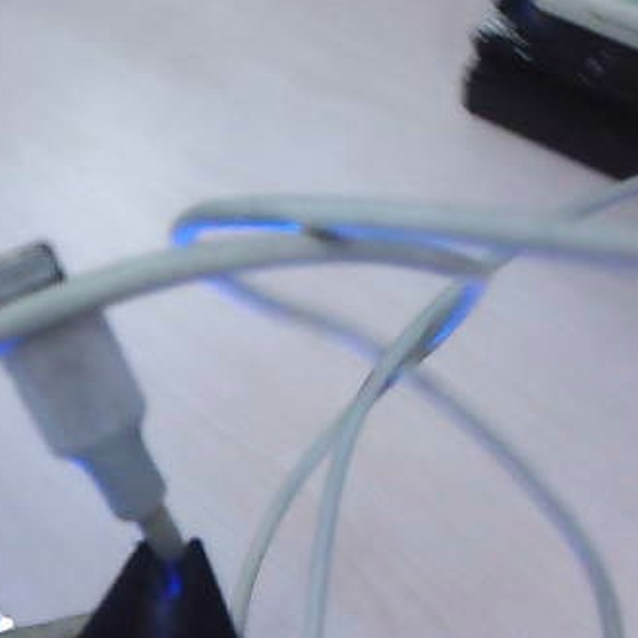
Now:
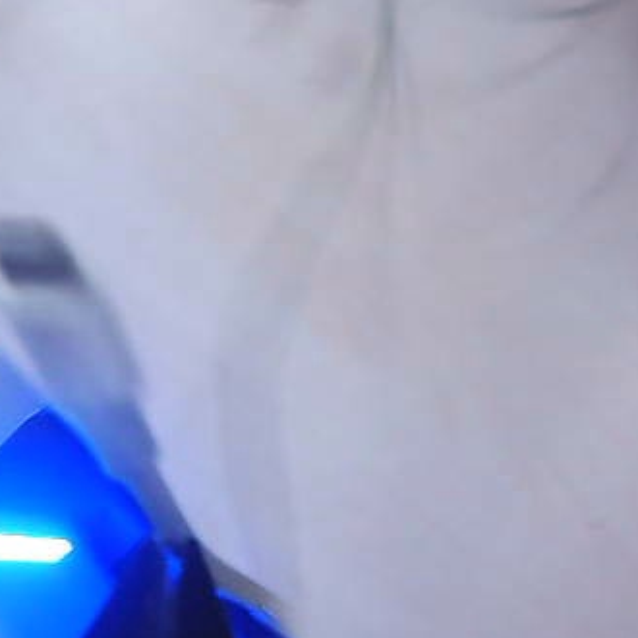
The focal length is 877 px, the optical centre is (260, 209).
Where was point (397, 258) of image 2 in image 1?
[405, 526]
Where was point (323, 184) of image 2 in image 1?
[328, 451]
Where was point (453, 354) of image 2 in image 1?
[471, 630]
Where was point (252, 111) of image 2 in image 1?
[255, 379]
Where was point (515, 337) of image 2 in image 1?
[532, 608]
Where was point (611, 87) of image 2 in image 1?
[596, 339]
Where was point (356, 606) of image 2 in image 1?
out of view
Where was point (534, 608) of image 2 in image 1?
out of view
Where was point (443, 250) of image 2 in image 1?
[450, 515]
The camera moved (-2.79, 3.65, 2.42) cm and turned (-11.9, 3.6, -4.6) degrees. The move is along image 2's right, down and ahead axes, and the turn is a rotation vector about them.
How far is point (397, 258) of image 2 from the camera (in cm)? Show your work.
Match in image 1: (405, 526)
Lens distortion: small
Without the rotation = (405, 526) rotated by (11.9, -3.6, 4.6) degrees = (326, 338)
Parallax in y = 338 - 258 = 80 px
Pixels from centre = 338 - 209 = 129 px
Depth = (focal length · move down - pixels from centre · move ahead) / parallax = (877 · 3.65 - 129 · 2.42) / 80 = (3201.05 - 312.18) / 80 = 2888.87 / 80 = 36.1 cm
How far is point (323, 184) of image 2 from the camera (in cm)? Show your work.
Match in image 1: (328, 451)
Lens distortion: small
Without the rotation = (328, 451) rotated by (11.9, -3.6, 4.6) degrees = (260, 265)
Parallax in y = 265 - 184 = 81 px
Pixels from centre = 265 - 209 = 56 px
Depth = (focal length · move down - pixels from centre · move ahead) / parallax = (877 · 3.65 - 56 · 2.42) / 81 = (3201.05 - 135.52) / 81 = 3065.53 / 81 = 37.8 cm
